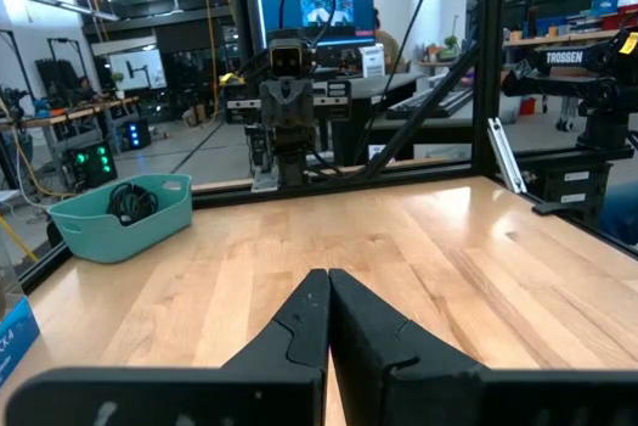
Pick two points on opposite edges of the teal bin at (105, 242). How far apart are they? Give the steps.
True span ≈ 20.2 cm
Opposite edges: (66, 241), (190, 194)
Span in the image = √((190 − 66)² + (241 − 194)²) = 133 px
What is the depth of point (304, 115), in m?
0.544
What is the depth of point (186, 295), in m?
0.463
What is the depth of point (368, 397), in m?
0.069
